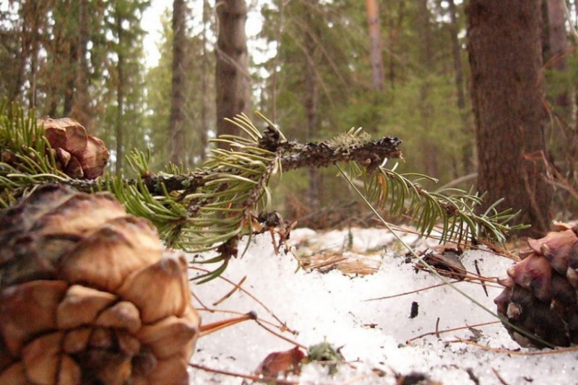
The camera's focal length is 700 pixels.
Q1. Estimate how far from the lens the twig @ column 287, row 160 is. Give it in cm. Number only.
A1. 39.8

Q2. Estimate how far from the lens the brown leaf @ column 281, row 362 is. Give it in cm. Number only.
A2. 32.8

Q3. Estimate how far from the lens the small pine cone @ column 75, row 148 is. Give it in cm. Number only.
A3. 41.4

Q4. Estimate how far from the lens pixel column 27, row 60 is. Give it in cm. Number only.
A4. 55.4

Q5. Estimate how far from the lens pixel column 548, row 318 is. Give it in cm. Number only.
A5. 35.4

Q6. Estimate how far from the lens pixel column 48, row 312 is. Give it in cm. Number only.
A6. 26.7

